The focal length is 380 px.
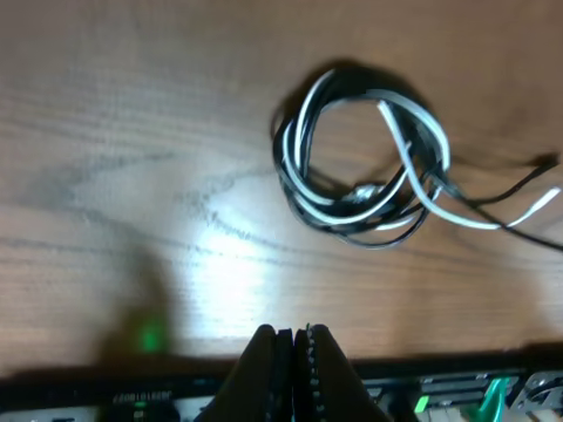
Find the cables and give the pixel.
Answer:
[367, 157]

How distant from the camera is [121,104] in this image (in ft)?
0.745

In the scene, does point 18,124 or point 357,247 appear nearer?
point 18,124

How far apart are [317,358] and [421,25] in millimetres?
234

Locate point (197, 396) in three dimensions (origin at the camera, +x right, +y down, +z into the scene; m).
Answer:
(-0.071, 0.157, 0.323)

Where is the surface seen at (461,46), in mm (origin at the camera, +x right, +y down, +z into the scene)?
(120, -110, 248)

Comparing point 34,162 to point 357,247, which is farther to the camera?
point 357,247

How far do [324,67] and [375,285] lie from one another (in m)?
0.192

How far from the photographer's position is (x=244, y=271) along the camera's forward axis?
30.1cm

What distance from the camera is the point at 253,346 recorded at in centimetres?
7.9

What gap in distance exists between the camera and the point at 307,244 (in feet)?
0.984

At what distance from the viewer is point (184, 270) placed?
0.951ft

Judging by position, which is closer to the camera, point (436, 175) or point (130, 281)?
point (436, 175)

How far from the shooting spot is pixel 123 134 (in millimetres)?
235

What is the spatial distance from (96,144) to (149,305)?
0.430 ft

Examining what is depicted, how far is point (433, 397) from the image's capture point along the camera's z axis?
15.71 inches

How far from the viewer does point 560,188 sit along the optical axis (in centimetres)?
32.1

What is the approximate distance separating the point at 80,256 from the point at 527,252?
382 mm
